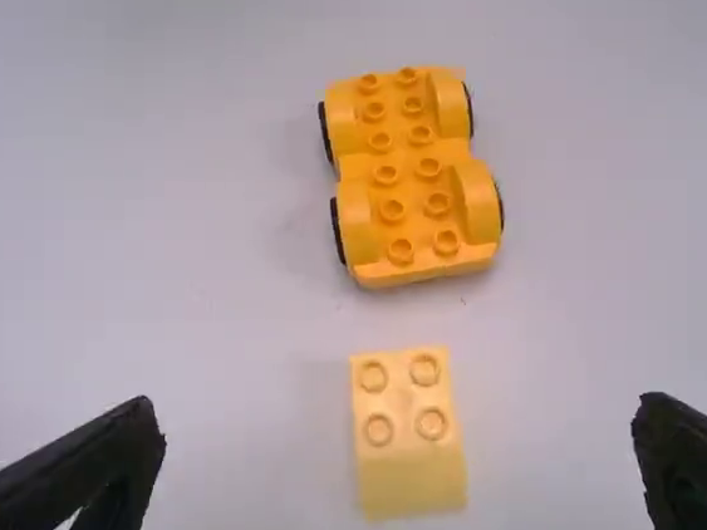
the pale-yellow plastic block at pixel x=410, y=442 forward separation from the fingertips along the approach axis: 3.5cm
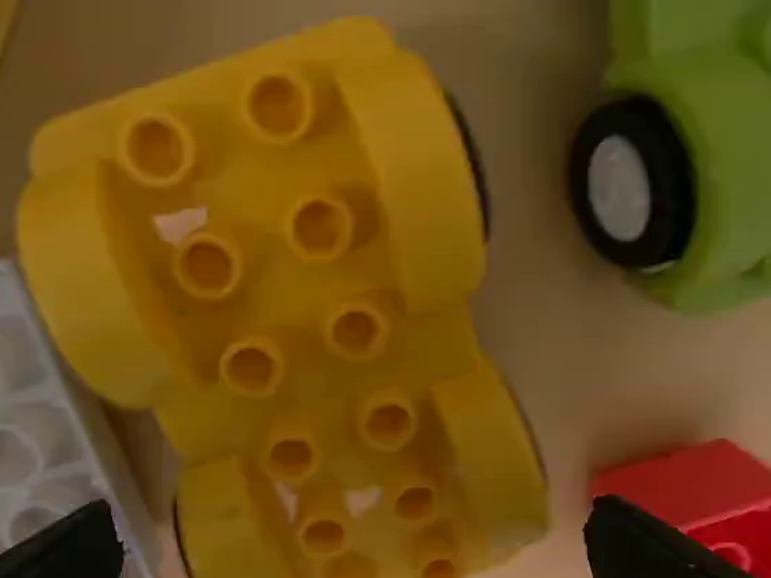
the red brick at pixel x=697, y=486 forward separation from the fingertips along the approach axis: 1.4cm
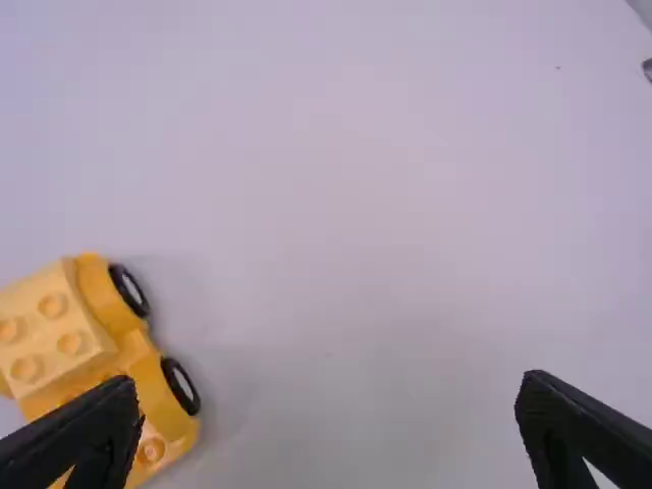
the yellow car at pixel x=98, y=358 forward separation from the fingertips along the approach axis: 4.7cm
